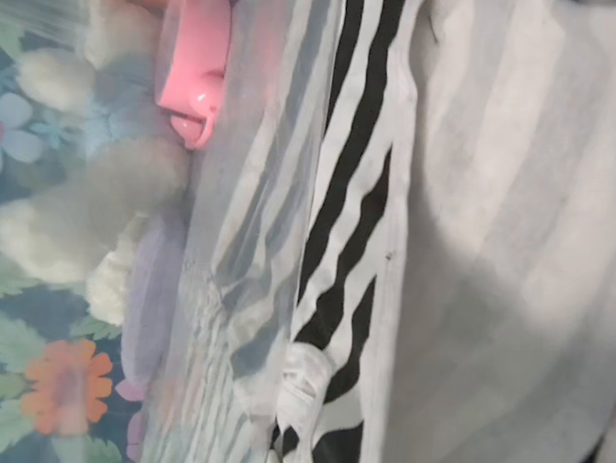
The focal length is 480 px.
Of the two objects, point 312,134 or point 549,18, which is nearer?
point 549,18

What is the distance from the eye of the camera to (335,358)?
167mm

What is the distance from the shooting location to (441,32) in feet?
0.467

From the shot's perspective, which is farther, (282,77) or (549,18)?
(282,77)

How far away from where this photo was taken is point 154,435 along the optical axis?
0.447 meters

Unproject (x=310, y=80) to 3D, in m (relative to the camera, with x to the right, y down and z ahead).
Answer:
(0.003, -0.068, 0.243)

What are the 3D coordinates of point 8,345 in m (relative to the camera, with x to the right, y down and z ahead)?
(-0.328, 0.120, 0.559)

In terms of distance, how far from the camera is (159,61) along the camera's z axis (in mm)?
484

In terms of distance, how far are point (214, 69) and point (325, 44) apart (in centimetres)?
21.2

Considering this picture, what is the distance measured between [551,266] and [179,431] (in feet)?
1.129

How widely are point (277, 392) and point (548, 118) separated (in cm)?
17.1

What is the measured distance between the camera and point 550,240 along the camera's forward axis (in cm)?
10.2

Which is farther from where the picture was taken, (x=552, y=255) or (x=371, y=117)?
(x=371, y=117)

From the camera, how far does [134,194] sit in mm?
441

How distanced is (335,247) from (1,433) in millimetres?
542

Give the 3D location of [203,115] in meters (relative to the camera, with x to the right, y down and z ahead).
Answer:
(-0.086, -0.091, 0.435)

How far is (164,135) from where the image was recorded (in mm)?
468

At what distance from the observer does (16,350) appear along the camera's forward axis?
0.562m

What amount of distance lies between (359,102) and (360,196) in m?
0.035

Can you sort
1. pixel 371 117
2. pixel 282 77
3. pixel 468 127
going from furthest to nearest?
pixel 282 77
pixel 371 117
pixel 468 127

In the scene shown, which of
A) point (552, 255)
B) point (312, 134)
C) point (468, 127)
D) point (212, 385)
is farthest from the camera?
point (212, 385)

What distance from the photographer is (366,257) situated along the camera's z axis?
15.9cm

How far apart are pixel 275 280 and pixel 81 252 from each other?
8.71 inches
